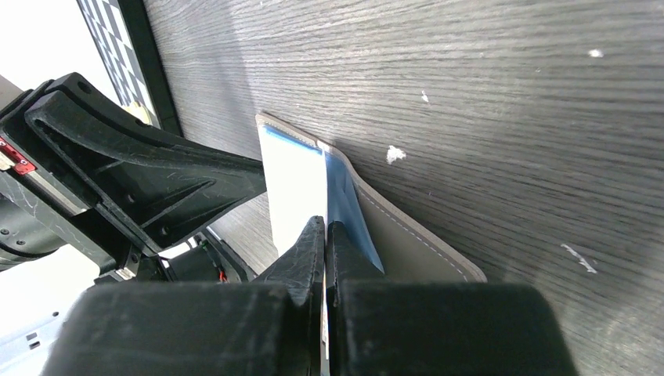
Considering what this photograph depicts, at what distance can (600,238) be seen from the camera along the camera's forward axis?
0.082 meters

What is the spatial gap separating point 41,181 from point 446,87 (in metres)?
0.179

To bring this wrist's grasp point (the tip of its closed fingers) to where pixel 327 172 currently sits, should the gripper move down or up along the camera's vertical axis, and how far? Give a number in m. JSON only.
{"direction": "up", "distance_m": 0.024}

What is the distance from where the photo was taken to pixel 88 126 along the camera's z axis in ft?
0.531

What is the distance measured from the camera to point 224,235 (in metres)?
0.430

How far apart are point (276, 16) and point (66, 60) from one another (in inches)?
23.39

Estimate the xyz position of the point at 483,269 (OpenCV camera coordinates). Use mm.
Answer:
(51, 27, 115)

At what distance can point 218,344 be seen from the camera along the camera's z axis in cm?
3.0

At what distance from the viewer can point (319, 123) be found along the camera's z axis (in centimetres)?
15.9

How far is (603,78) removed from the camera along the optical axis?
0.070 meters

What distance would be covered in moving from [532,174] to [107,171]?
0.195m

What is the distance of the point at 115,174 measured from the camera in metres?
0.182

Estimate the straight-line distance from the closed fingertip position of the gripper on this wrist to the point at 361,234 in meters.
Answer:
0.017

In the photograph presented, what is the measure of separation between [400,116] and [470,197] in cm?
3.6

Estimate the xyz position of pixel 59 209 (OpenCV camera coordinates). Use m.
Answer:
(-0.135, 0.010, 0.165)

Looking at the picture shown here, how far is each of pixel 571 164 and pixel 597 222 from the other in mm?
16

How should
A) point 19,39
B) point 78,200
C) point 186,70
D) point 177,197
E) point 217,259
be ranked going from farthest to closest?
point 19,39 > point 217,259 > point 186,70 > point 177,197 > point 78,200

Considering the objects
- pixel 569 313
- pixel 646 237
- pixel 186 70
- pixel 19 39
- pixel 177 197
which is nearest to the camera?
pixel 646 237

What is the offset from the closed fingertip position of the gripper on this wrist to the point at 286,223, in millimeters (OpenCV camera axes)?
(-26, 5, 64)

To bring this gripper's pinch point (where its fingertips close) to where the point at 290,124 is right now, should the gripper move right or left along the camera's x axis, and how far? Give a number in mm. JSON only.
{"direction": "left", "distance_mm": 20}

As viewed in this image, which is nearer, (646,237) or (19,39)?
(646,237)

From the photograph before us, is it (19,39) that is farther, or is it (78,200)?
(19,39)

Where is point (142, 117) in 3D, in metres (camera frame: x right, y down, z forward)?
(-0.236, -0.088, 0.416)

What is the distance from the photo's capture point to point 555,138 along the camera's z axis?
0.266ft

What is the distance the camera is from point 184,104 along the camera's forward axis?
1.100 ft

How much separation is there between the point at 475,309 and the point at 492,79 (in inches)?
2.89
